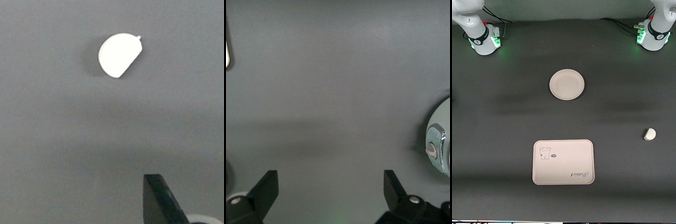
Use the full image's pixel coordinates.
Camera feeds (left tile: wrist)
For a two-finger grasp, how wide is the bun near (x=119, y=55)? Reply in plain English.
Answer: The span of the bun near (x=119, y=55) from edge to edge is 6.3 cm.
